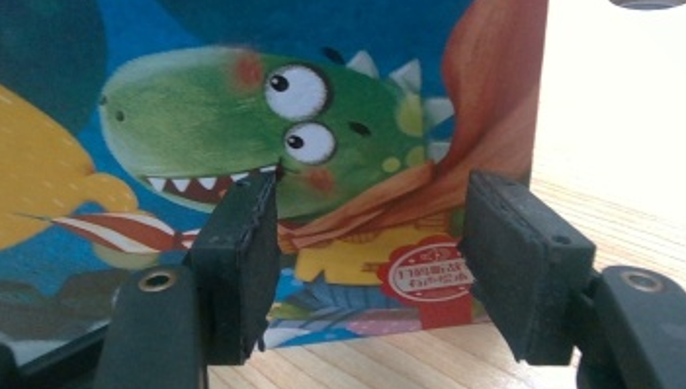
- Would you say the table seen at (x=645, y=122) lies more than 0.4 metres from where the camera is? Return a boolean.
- False
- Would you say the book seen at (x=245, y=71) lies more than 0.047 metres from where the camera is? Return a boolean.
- True
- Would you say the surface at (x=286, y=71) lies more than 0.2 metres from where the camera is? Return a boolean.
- False
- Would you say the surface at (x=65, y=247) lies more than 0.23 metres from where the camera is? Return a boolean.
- False
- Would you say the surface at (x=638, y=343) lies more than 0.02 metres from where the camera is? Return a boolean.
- True
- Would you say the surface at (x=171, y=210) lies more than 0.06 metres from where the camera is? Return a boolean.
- True
